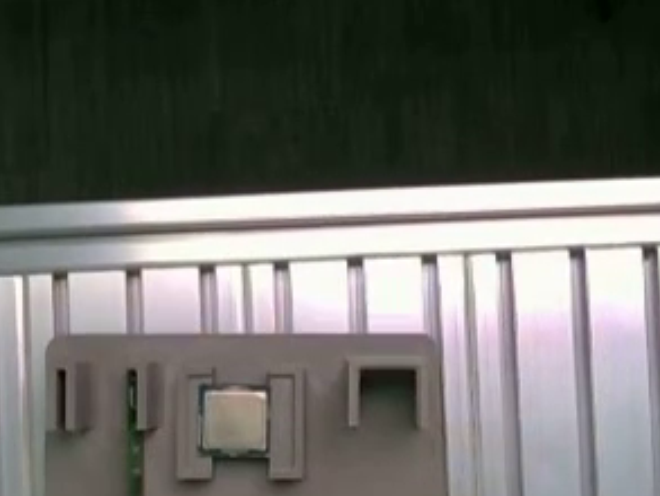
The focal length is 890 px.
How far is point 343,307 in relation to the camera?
47.7 centimetres

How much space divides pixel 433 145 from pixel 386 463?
3.022 ft

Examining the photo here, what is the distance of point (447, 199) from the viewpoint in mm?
483

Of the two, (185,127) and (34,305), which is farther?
(185,127)

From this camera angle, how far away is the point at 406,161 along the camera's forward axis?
4.356ft

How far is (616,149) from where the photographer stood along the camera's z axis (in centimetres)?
132.0

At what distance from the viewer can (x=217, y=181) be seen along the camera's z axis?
52.51 inches

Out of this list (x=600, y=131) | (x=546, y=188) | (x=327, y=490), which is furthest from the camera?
(x=600, y=131)

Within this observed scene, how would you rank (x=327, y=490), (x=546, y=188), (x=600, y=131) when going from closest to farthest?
(x=327, y=490)
(x=546, y=188)
(x=600, y=131)

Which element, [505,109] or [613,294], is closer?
[613,294]

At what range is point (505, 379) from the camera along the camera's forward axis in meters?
0.468

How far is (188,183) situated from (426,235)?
0.895 m

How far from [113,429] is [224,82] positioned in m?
0.957

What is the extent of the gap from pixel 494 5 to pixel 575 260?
960 millimetres

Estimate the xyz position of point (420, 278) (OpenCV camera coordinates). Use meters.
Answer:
(0.049, 0.017, 0.479)

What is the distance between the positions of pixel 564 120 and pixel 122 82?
65.2 cm

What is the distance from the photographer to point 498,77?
4.405 ft

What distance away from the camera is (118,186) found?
1338 millimetres

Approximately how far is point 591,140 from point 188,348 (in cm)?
99.4

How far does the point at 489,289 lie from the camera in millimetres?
476

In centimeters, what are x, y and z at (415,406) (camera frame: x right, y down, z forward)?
(4.5, 8.3, 46.0)

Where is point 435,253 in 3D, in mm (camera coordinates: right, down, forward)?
(57, 4, 481)

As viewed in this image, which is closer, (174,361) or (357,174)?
(174,361)
